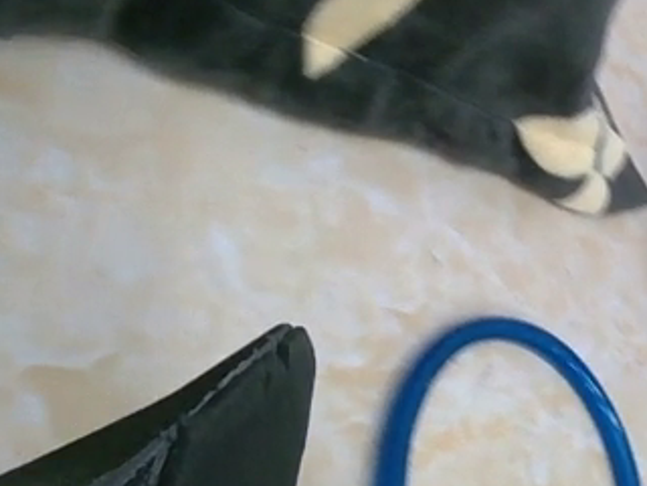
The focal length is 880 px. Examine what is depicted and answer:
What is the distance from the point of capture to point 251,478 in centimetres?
11.8

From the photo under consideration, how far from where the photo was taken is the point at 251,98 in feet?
1.246

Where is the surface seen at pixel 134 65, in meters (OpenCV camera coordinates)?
(-0.069, -0.068, 0.357)

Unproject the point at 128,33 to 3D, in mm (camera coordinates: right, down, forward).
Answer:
(-68, -75, 336)

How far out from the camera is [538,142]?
441 mm

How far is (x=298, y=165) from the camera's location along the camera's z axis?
1.271 ft

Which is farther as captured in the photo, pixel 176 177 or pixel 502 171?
pixel 502 171

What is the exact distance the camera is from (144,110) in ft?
1.155

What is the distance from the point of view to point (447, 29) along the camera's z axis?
14.45 inches

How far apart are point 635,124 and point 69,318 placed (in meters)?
0.427

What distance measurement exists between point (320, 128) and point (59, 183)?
0.123m

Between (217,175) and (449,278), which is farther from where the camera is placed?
(449,278)

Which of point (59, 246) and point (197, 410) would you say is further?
point (59, 246)

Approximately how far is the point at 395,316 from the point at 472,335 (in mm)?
42

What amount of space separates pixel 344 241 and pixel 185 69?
0.096 metres

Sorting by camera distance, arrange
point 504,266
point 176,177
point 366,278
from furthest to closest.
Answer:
point 504,266 > point 366,278 > point 176,177

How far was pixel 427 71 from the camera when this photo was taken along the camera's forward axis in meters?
0.384

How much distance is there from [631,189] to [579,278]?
89 mm

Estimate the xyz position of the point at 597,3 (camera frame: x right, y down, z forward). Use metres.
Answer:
(0.126, -0.112, 0.390)

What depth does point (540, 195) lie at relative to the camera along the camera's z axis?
0.485m

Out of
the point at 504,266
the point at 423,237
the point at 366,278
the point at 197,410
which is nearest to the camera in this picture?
the point at 197,410

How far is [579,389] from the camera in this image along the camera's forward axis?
447 mm

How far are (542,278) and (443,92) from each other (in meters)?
0.128
